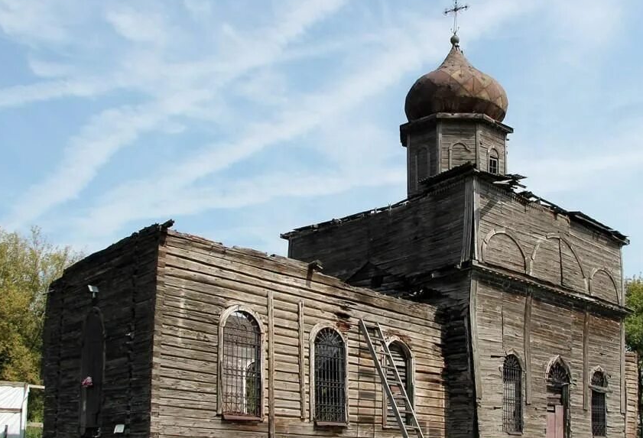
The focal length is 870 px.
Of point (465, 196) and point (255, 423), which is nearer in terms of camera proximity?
point (255, 423)

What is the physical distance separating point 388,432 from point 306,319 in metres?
4.00

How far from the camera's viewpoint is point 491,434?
939 inches

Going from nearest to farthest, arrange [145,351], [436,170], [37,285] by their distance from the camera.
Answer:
[145,351] → [436,170] → [37,285]

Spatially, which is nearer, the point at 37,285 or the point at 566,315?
the point at 566,315

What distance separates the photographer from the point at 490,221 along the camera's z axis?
25445 millimetres

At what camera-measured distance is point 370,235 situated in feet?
93.4

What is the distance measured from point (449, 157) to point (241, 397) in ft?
45.1

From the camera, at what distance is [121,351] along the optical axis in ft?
60.2

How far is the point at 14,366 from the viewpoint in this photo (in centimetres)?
4044

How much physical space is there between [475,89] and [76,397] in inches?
659

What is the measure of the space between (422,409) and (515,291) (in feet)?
16.3

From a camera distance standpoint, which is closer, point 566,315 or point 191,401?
point 191,401

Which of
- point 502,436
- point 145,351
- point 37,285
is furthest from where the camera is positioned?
point 37,285

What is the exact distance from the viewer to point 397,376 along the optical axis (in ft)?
68.0

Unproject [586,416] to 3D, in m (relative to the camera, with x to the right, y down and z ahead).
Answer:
(8.52, 6.34, 27.75)

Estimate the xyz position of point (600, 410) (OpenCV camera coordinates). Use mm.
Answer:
(9269, 6379, 28672)

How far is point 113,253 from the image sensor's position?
1949cm

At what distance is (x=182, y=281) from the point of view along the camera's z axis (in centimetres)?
1790

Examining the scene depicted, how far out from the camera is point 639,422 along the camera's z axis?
167ft

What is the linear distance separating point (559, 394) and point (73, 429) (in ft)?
48.4

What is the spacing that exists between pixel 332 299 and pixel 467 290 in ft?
16.8

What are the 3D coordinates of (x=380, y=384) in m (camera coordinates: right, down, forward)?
(1.48, 4.15, 21.95)
